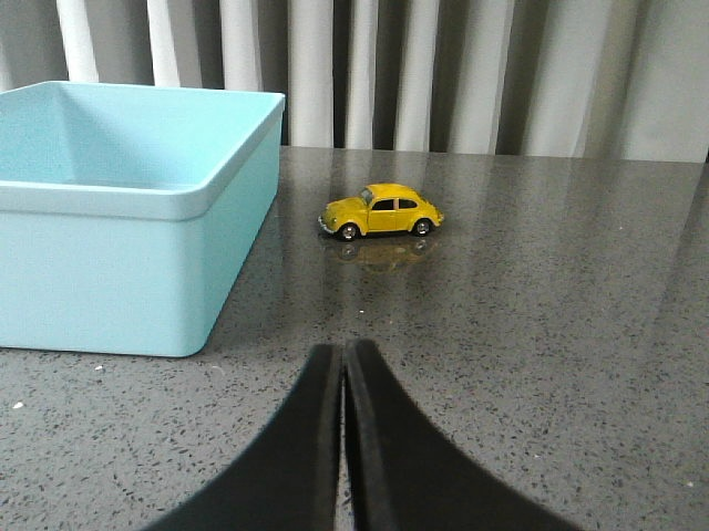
The Euclidean distance from the beetle at (x=379, y=211) to the blue box at (x=123, y=199) measures 24cm.
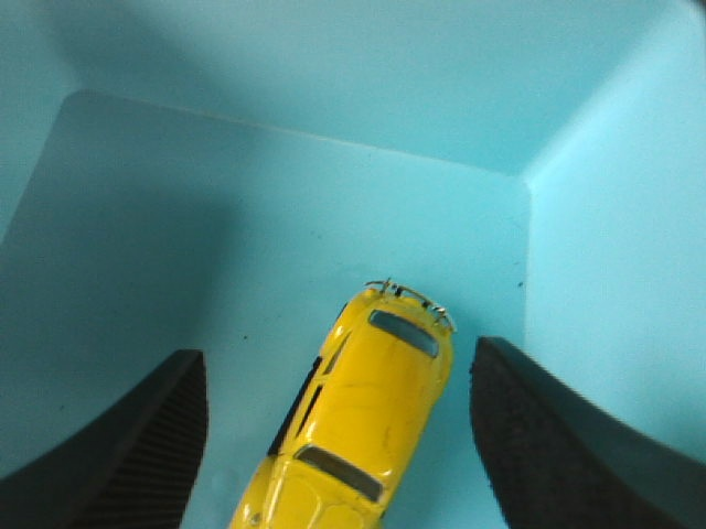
The Euclidean distance from the yellow beetle at (x=370, y=409) to the point at (x=167, y=189) measures 13cm.
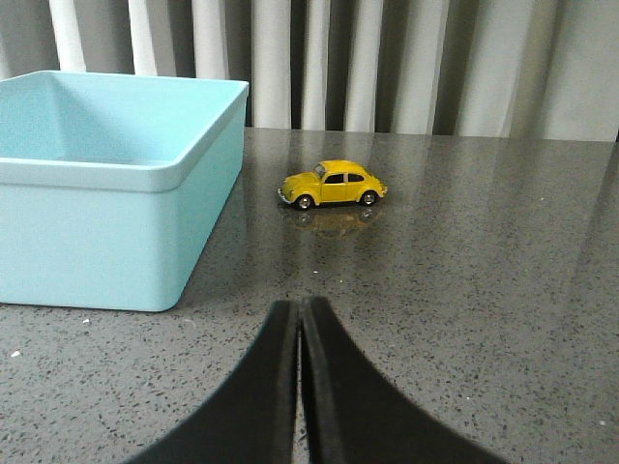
The Euclidean distance from the blue box at (x=116, y=175) to the point at (x=371, y=267) measures 21cm.
